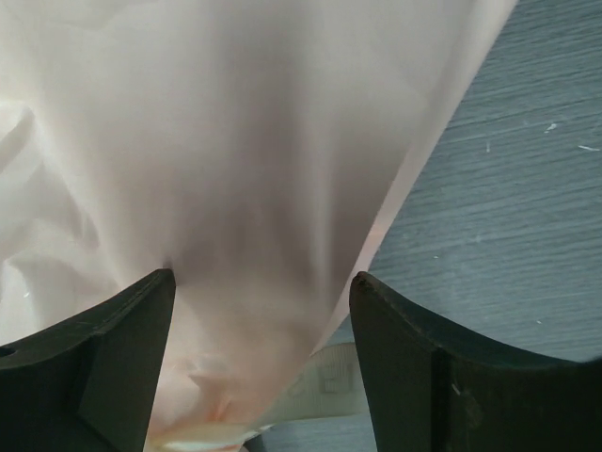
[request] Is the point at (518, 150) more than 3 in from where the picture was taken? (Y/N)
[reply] Y
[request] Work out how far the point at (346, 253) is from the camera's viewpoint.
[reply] 0.188 m
